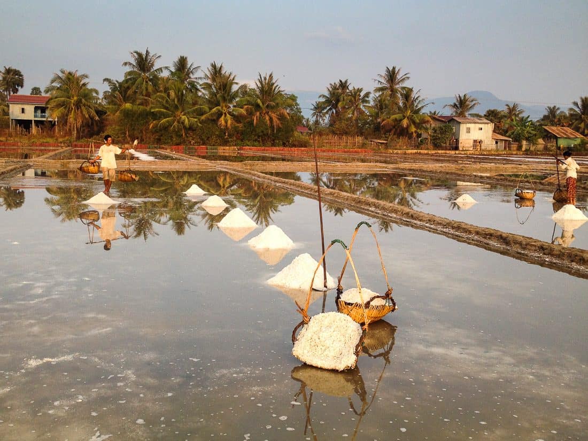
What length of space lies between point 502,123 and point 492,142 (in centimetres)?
723

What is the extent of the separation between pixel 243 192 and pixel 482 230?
627 centimetres

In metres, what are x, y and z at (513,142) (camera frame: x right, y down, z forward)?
(19.39, -6.85, 53.94)

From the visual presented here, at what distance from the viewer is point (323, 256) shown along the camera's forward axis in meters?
3.82

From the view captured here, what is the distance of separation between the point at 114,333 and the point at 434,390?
6.26 feet

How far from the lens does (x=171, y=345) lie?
3504mm

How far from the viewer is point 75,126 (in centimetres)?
4259

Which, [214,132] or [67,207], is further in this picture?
[214,132]

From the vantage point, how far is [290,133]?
43375 mm

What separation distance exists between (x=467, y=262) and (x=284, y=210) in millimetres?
4307

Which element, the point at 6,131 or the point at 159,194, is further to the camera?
the point at 6,131

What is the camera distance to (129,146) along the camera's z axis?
11461 mm

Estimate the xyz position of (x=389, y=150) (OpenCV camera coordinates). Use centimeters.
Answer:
(687, -501, 4369)

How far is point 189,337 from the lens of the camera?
3.66 metres

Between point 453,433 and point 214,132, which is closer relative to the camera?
point 453,433

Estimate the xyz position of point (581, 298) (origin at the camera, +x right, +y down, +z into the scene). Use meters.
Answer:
(2.26, 0.61, 4.80)

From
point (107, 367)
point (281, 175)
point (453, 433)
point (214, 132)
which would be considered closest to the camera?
point (453, 433)

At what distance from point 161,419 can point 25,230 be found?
5.41 meters

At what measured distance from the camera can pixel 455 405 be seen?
9.27 ft

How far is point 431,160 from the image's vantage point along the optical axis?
30469 millimetres

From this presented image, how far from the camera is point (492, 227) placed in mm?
8414

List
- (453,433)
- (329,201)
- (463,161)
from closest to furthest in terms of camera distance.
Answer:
(453,433) < (329,201) < (463,161)

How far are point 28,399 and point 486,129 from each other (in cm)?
5379
